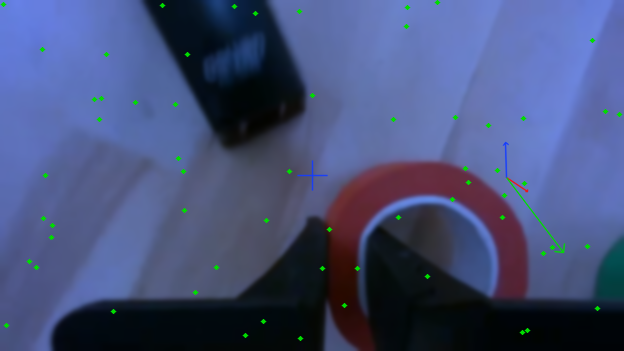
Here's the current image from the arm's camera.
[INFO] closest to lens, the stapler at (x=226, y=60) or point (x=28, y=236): the stapler at (x=226, y=60)
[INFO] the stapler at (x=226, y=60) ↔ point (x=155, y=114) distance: 5.1 centimetres
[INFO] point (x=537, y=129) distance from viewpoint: 15.4 centimetres
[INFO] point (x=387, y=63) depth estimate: 14.1 centimetres
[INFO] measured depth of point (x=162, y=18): 8.8 centimetres
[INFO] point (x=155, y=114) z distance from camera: 12.6 centimetres
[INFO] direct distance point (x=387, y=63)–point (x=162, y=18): 9.2 centimetres
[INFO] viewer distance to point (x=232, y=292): 12.9 centimetres
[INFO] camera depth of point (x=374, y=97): 14.0 centimetres
